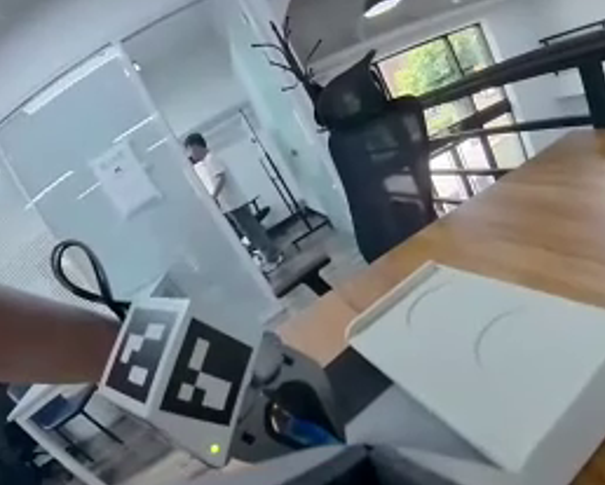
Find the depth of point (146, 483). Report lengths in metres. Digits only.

1.78

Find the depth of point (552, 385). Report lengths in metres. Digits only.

0.17

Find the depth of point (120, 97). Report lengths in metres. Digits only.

2.36

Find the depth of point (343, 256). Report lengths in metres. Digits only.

3.13

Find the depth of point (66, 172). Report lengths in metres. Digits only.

2.38

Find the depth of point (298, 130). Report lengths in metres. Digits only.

2.84

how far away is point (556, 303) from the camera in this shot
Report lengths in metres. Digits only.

0.23

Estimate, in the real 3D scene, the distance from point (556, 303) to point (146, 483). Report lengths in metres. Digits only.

2.34

